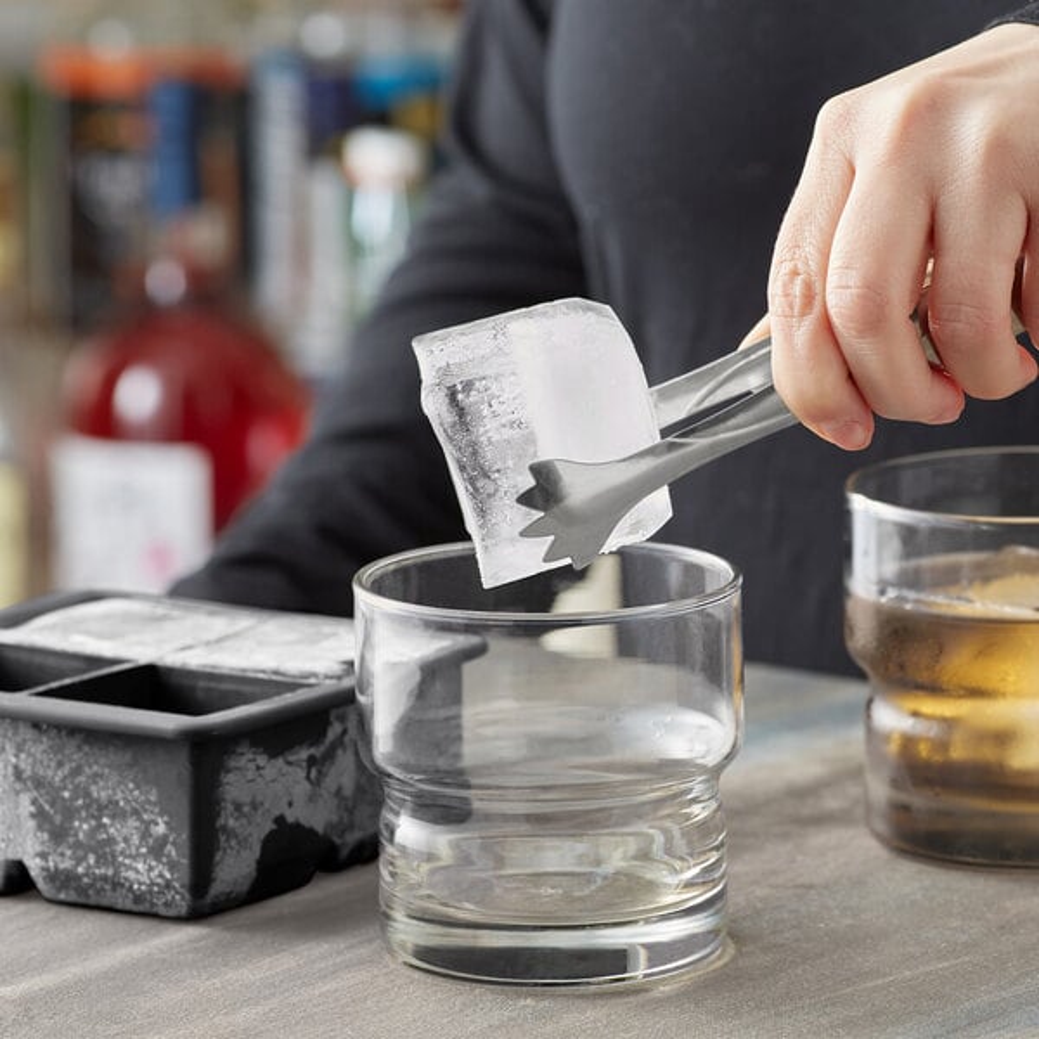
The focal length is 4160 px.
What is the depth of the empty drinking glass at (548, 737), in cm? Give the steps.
Endpoints: (629, 545), (629, 982)
Actual size ≈ 9.5 cm
Apparent size = 982 − 545 = 437 px
Depth = focal length × actual size ÷ apparent size = 4160 × 9.5 ÷ 437 = 90.4 cm
